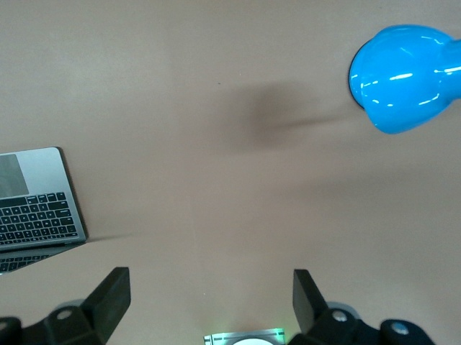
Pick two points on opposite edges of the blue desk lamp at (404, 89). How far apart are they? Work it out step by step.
Actual size ≈ 11.4 cm
Edges: (404, 25), (404, 131)
Apparent size = 131 - 25 = 106 px
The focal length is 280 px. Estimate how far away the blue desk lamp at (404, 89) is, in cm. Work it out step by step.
Depth = focal length × actual size / apparent size = 280 × 11.4 / 106 = 30.1 cm
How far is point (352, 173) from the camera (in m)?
0.57
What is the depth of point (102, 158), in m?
0.55
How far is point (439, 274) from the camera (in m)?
0.64
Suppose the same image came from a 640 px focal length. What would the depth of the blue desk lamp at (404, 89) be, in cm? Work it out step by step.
Depth = focal length × actual size / apparent size = 640 × 11.4 / 106 = 68.8 cm
